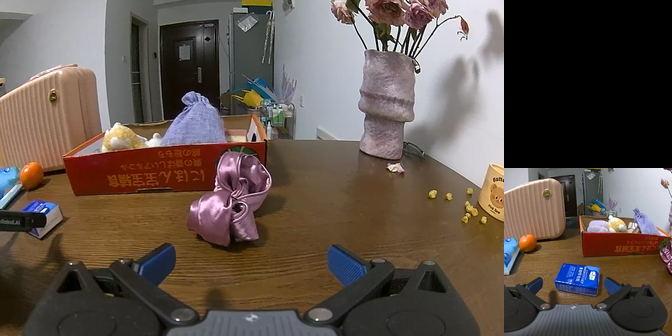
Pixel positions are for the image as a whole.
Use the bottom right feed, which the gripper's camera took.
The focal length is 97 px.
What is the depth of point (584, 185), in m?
2.224
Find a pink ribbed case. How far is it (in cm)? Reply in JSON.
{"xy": [529, 210], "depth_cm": 28.9}
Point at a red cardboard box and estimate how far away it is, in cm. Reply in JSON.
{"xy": [619, 244], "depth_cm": 22.9}
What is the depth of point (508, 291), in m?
0.071
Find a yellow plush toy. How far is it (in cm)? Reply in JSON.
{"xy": [616, 224], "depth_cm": 22.3}
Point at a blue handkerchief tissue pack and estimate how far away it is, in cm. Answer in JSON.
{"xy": [577, 279], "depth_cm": 15.7}
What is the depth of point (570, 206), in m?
4.133
